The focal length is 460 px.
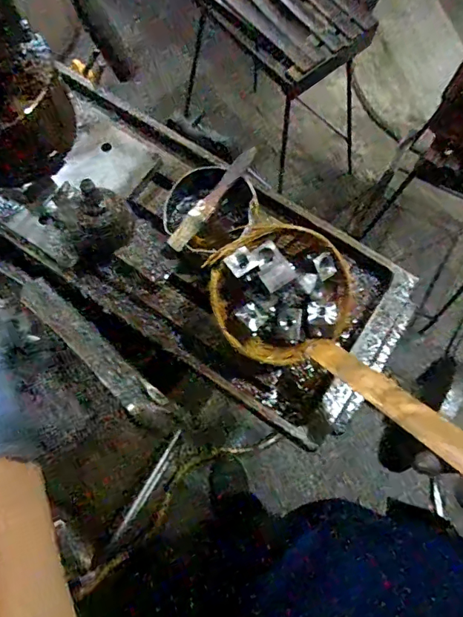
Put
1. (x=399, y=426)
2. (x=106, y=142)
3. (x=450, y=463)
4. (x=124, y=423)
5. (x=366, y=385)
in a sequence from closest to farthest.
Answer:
(x=450, y=463) → (x=399, y=426) → (x=366, y=385) → (x=124, y=423) → (x=106, y=142)

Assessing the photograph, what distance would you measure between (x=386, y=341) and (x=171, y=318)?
0.248 meters

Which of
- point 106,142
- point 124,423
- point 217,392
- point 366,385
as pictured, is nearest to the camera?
point 366,385

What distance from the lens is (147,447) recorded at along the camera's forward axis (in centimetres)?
45.1

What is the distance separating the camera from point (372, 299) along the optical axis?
565 mm

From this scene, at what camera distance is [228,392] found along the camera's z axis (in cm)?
51.0

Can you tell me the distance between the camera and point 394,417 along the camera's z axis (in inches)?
14.58

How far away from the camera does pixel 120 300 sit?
1.765ft

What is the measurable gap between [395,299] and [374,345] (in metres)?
0.065

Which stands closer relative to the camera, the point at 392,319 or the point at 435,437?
the point at 435,437

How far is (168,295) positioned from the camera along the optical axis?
534 mm

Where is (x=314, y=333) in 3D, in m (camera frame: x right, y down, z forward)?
(0.083, 0.025, 0.457)

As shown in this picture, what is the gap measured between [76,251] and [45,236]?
0.166 ft

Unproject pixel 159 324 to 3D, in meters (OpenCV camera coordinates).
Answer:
(-0.084, 0.019, 0.532)

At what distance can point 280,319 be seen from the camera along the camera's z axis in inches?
17.95

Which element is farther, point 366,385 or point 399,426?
point 366,385

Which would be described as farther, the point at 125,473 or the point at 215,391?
the point at 215,391

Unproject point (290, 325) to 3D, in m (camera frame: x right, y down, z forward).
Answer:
(0.059, 0.017, 0.453)

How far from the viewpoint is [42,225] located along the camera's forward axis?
1.794 ft

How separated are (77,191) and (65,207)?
23mm

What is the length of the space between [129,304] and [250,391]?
0.571ft

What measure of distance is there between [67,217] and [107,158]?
3.81 inches

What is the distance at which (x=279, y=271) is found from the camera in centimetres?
43.2
